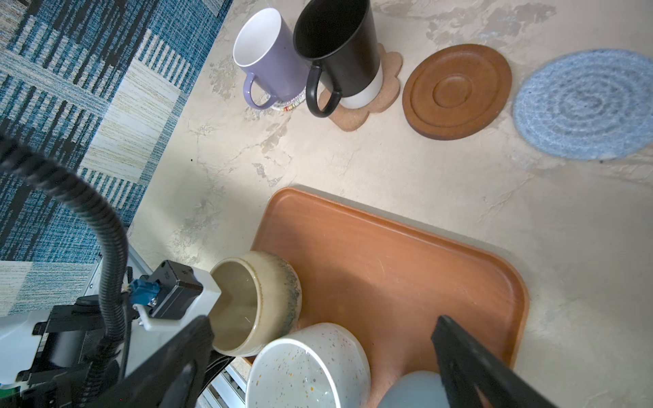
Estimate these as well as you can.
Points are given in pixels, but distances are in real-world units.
How far is pixel 455,93 located from pixel 230,242? 37.2 cm.
What's the distance to the rounded beige cup @ 272,300 from the camera position? 22.4 cm.
Find the distance between pixel 549,94 and the rounded beige cup @ 272,300. 32.9 cm.
Going by depth from the camera, is pixel 353,93 the nearer one relative to pixel 280,106? True or false? True.
Compare pixel 455,93 with pixel 230,242: which one is closer to the camera? Pixel 455,93.
what's the real distance pixel 476,390 to pixel 568,347 19.2 cm.
Report the point-to-point distance between pixel 353,93 and pixel 280,106. 15.6 cm.
What is the depth value of pixel 568,347? 18.4 cm.
